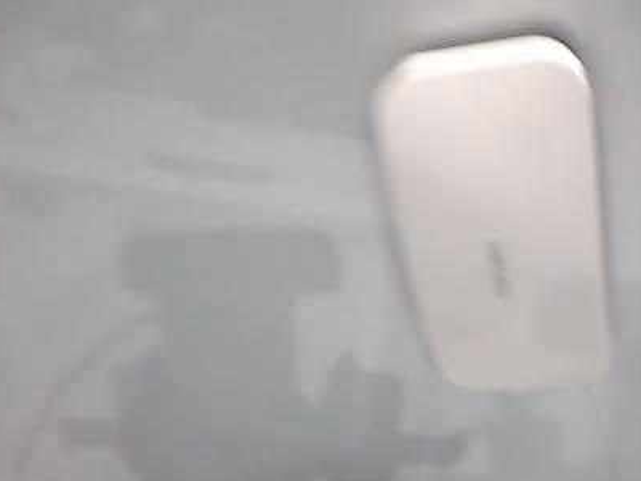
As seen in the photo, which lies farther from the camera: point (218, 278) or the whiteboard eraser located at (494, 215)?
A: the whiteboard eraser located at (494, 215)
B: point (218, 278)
B
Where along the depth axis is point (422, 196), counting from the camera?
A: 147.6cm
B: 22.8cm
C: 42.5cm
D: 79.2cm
B
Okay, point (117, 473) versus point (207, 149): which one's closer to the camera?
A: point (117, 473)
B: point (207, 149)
B
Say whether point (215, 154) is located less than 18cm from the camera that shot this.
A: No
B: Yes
A
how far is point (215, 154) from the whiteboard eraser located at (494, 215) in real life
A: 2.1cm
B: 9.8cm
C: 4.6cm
B
